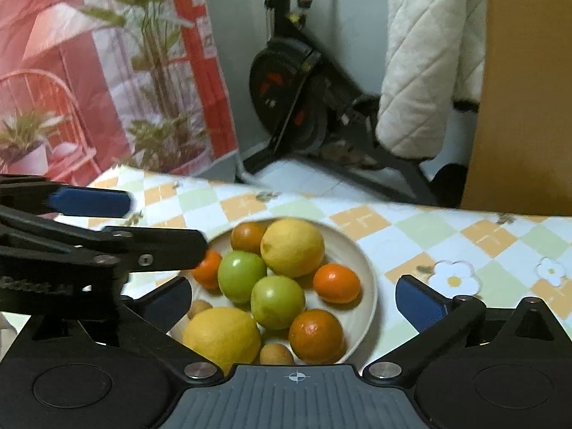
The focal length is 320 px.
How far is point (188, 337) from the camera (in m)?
0.213
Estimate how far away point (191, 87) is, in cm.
96.8
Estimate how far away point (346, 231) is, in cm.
35.8
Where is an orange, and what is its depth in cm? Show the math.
Position in the image: (337, 283)
Endpoints: (313, 279), (360, 288)
Apparent size = √((360 − 313)² + (288 − 279)²) = 48 px
Real size ≈ 4.3 cm
Depth = focal length × real size / apparent size = 320 × 4.3 / 48 = 28.7 cm
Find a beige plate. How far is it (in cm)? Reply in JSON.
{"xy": [355, 319], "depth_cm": 25.1}
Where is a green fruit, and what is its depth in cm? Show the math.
Position in the image: (278, 298)
Endpoints: (251, 302), (305, 302)
Apparent size = 305 − 251 = 54 px
Real size ≈ 4.4 cm
Depth = focal length × real size / apparent size = 320 × 4.4 / 54 = 26.1 cm
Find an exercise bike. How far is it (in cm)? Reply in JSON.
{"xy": [306, 100], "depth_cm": 113.4}
